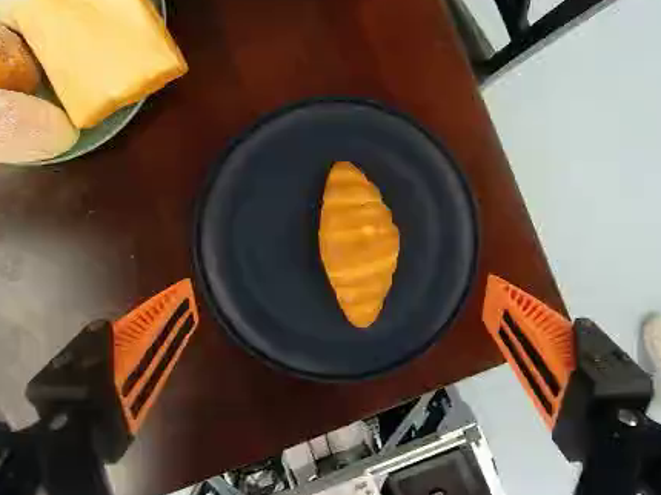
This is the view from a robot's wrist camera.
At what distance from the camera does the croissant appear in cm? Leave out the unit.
30.1
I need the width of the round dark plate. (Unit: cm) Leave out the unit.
25.6
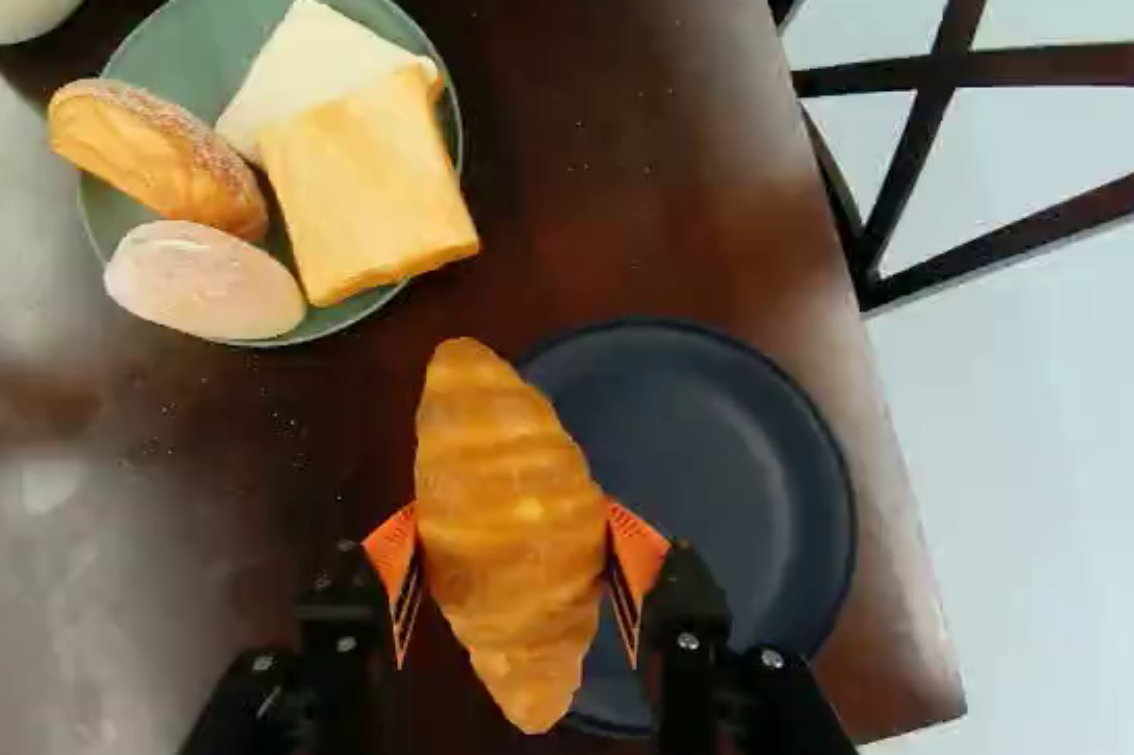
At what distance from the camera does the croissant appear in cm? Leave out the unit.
15.3
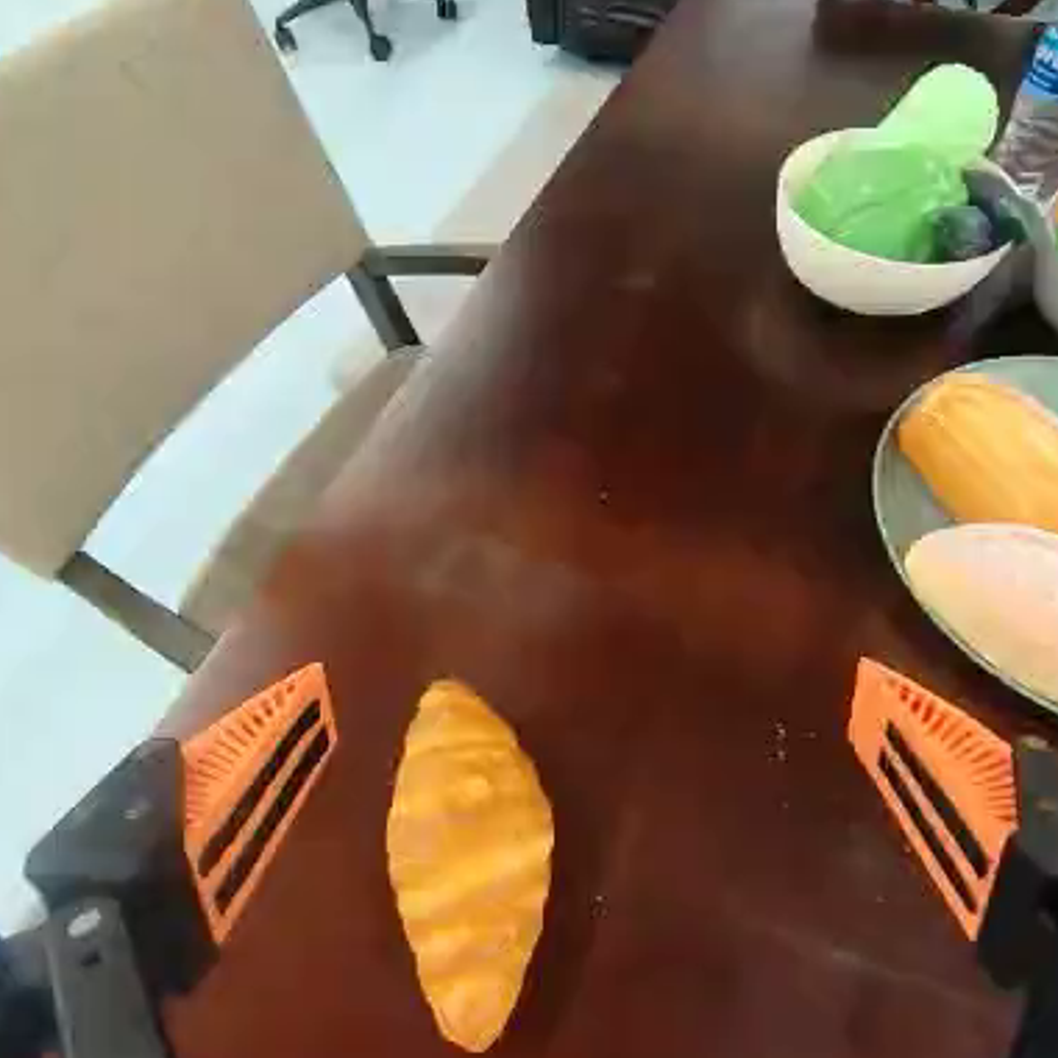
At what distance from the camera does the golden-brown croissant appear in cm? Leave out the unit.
26.0
